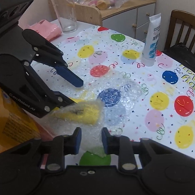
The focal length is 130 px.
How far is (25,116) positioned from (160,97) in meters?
0.225

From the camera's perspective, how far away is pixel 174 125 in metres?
0.191

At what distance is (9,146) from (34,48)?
5.37 inches

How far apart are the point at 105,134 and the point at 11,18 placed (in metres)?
0.161

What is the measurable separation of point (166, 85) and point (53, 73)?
0.252 metres

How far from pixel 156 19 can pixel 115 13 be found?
12.37 inches

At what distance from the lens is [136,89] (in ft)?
0.786

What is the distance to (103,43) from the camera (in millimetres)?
330

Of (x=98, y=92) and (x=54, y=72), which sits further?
(x=54, y=72)

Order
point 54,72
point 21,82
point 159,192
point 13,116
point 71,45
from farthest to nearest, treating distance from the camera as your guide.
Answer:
point 71,45 > point 54,72 > point 21,82 > point 13,116 > point 159,192

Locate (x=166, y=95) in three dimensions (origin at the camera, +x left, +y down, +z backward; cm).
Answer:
(-13.7, -0.4, -22.6)

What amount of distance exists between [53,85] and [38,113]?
0.466 ft

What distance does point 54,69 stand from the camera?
29.1 cm

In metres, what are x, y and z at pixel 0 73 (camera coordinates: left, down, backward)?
(0.096, -0.025, -0.099)

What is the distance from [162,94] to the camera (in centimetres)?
22.9

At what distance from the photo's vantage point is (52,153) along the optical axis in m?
0.068

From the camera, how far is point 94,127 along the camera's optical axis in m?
0.200

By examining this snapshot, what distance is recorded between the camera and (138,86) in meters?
0.244

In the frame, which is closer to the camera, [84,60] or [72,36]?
[84,60]

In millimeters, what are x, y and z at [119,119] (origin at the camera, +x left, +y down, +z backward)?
(-37, 37, -209)

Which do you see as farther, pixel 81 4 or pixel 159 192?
pixel 81 4

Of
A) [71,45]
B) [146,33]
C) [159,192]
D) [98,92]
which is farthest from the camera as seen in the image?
[146,33]

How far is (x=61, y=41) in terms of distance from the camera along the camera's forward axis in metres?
0.362
